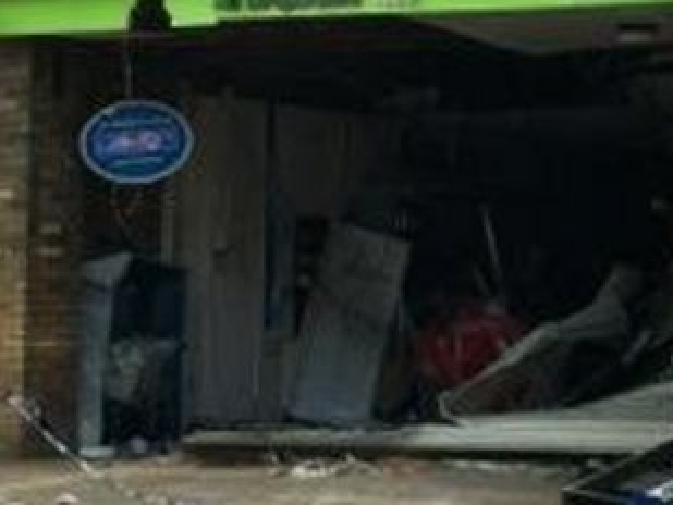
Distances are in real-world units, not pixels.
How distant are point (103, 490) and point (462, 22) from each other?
153 inches

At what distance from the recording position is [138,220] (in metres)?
18.1

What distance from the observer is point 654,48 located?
17.2 metres

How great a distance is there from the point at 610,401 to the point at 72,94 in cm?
454

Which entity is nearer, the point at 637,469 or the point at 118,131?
the point at 637,469

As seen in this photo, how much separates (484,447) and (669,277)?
3705mm

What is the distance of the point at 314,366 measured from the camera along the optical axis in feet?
64.1

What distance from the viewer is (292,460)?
53.5 ft

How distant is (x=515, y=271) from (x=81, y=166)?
4.39 meters

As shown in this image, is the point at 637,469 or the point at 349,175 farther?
the point at 349,175

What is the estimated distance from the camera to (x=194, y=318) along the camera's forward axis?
61.7ft

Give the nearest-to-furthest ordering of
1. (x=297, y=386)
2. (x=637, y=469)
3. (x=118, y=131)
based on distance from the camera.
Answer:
1. (x=637, y=469)
2. (x=118, y=131)
3. (x=297, y=386)

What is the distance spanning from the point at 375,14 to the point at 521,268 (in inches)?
216

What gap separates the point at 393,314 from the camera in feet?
64.0

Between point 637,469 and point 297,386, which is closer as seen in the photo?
point 637,469

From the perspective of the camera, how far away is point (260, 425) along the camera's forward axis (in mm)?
18934

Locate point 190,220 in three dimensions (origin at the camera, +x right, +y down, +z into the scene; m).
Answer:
(-1.16, -0.25, 18.62)

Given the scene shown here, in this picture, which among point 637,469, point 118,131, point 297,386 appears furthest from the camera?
point 297,386

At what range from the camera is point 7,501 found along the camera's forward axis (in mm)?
14359

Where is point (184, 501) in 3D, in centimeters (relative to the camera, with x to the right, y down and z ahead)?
(-92, 151, 1426)

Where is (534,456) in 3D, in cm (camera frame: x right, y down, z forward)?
(134, 138, 1573)

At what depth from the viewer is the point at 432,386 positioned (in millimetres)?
19144

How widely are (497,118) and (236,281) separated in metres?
2.60
